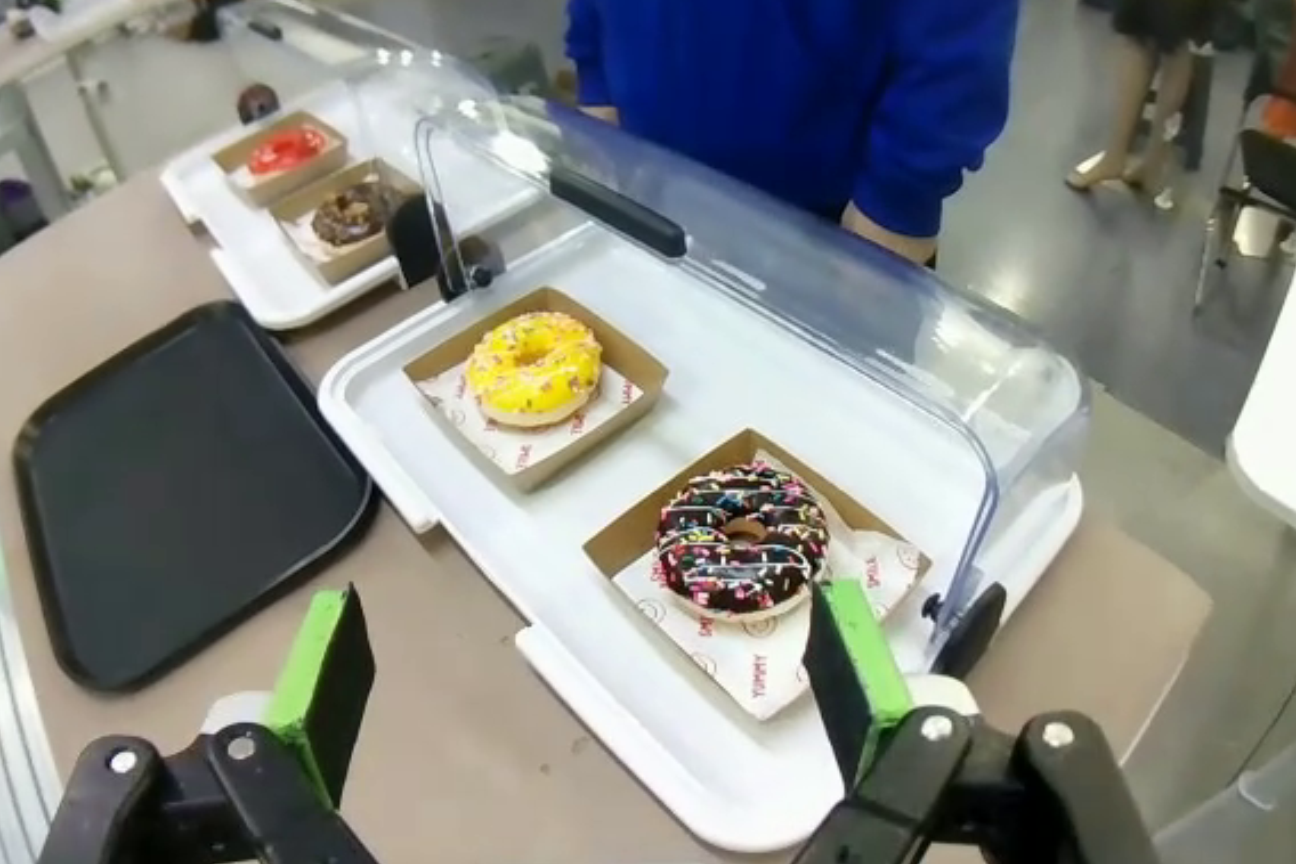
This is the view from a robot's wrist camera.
What width must the gripper clear to close on the yellow donut in centimeters?

9.2 cm.

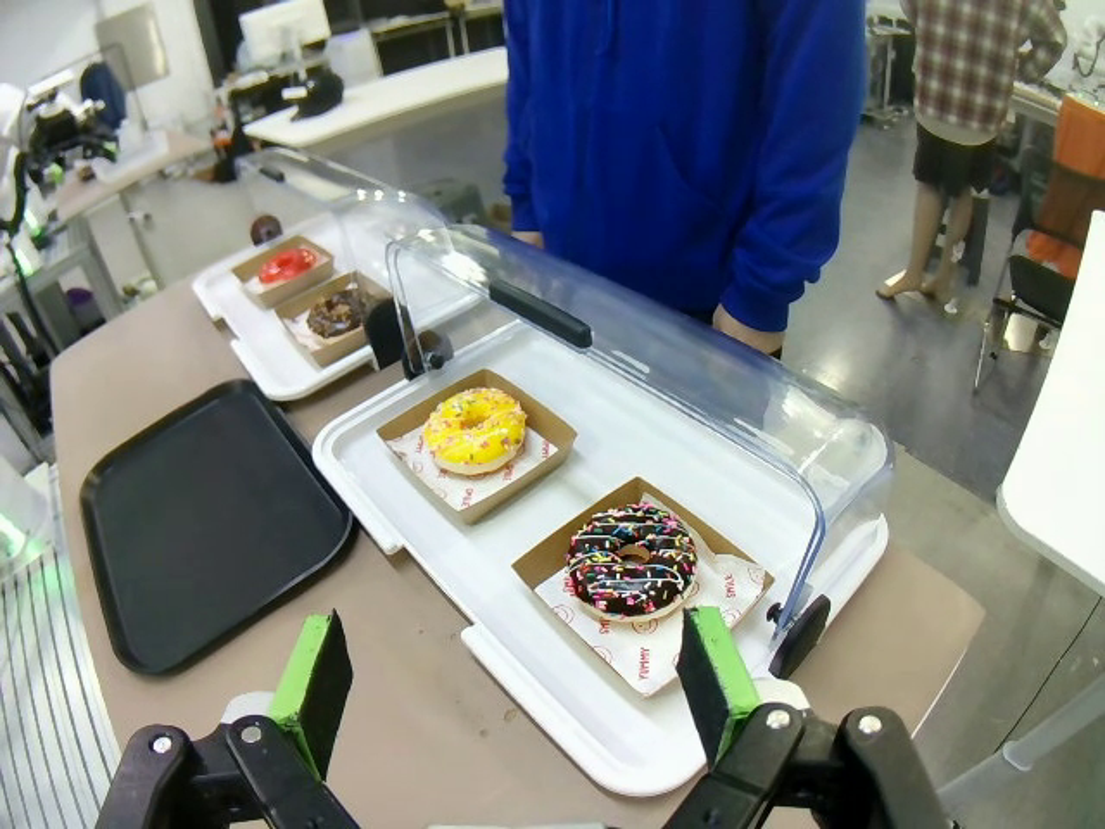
What width must the gripper clear to close on the sprinkled chocolate donut @ 643,582 in centimeters?

9.0 cm.

